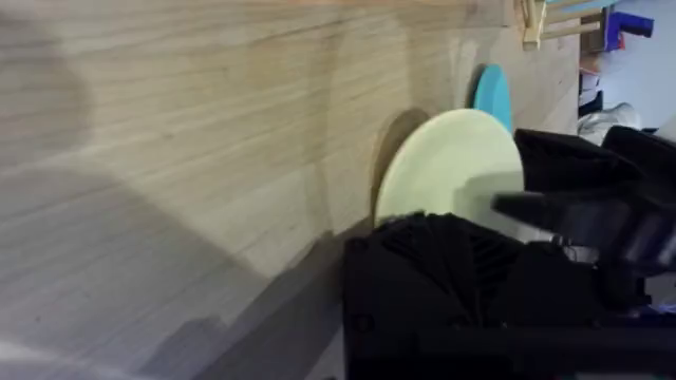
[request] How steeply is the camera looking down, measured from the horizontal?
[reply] 36°
